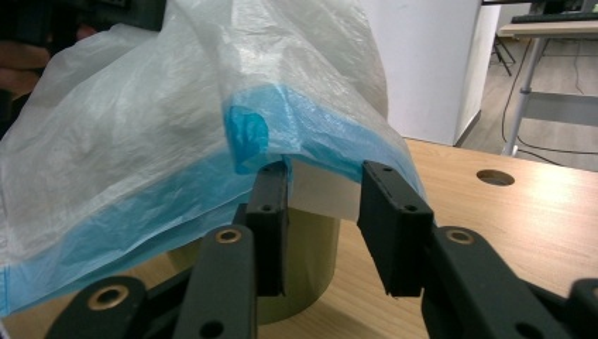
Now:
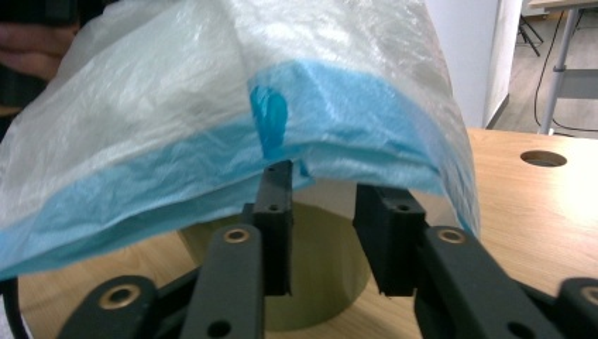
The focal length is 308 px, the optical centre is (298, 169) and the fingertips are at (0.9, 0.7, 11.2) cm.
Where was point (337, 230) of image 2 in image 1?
[305, 234]
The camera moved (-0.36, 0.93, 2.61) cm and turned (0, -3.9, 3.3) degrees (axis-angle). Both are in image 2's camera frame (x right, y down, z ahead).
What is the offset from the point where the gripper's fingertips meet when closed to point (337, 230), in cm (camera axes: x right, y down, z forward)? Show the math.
In image 1: (305, 234)
Lens distortion: small
Without the rotation = (305, 234) rotated by (0, 3.9, -3.3) degrees = (330, 233)
Shift in x = 330 - 337 = -7 px, too small to triangulate
Estimated depth ≈ 21.0 cm
Right of the camera = (x - centre x) * depth / focal length = (337 - 298) * 21.0 / 308 = 2.7 cm
Down from the camera = (y - centre y) * depth / focal length = (230 - 169) * 21.0 / 308 = 4.2 cm
From the fingertips = (right, down, depth) - fingertips = (2.7, 4.2, 21.0) - (0.9, 0.7, 11.2) = (1.8, 3.5, 9.8) cm
Would the fingertips close on that exact spot? no
